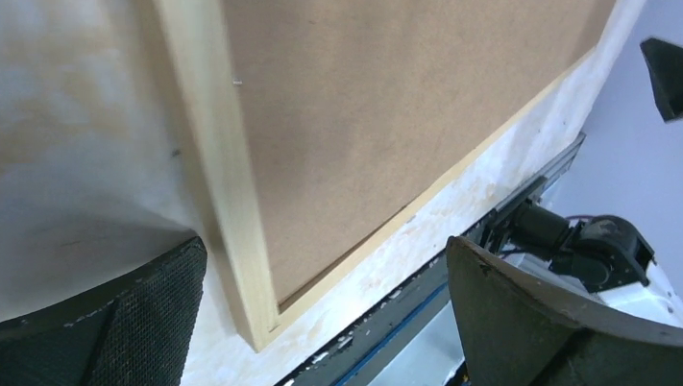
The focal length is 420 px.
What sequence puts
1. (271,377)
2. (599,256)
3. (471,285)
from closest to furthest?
(471,285), (271,377), (599,256)

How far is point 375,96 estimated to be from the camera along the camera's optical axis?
0.178 metres

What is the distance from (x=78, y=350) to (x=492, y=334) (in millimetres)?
93

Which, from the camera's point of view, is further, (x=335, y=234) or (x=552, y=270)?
(x=552, y=270)

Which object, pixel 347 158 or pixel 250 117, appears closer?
pixel 250 117

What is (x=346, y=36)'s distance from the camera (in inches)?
5.76

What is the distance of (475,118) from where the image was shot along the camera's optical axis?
0.287m

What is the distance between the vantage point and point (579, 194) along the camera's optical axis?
2.679ft

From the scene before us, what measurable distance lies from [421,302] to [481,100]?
9.17 inches

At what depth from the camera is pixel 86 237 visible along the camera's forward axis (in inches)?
4.46

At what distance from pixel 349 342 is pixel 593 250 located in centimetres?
33.0

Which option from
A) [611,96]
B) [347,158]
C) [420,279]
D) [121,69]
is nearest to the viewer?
[121,69]

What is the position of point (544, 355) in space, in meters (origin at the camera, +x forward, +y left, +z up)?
(0.083, -0.040, -0.032)

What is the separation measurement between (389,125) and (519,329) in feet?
0.411

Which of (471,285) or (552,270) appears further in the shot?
(552,270)

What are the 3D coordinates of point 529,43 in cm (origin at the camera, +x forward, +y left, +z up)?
(30.3, -13.5, 10.8)

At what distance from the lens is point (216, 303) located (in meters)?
0.173

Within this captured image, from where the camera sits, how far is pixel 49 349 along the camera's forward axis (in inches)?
2.46

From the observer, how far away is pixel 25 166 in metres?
0.093

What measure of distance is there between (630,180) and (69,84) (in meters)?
0.875

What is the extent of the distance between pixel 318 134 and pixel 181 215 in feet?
0.192

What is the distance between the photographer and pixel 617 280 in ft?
1.566

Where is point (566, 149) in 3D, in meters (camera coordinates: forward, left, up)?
(0.689, -0.366, 0.071)
